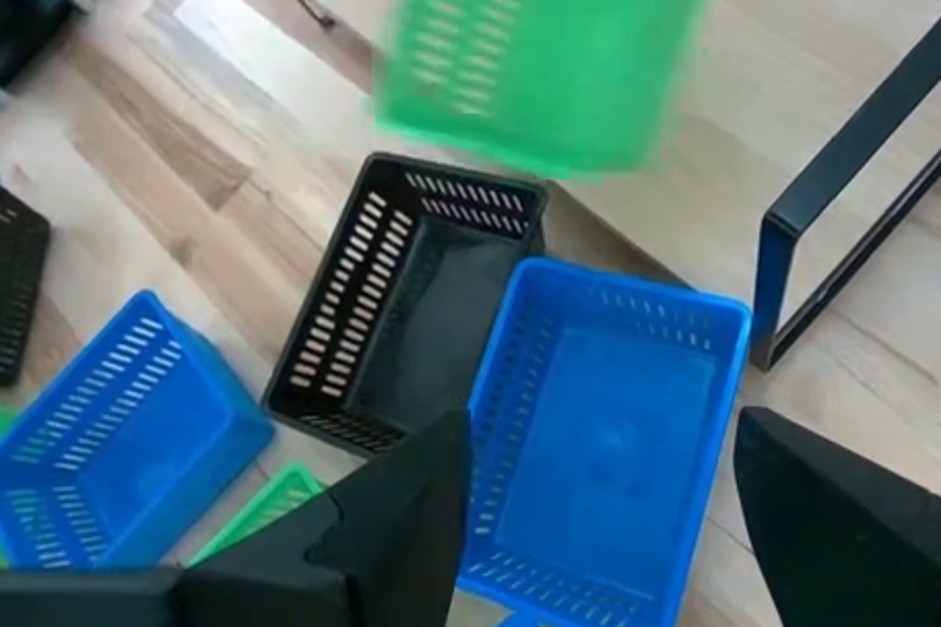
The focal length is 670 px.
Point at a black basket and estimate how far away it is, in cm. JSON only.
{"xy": [417, 302], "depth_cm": 40.6}
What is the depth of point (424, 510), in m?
0.078
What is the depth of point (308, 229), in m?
0.442
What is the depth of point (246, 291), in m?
0.442
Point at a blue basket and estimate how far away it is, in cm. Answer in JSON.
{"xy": [597, 444], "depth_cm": 34.8}
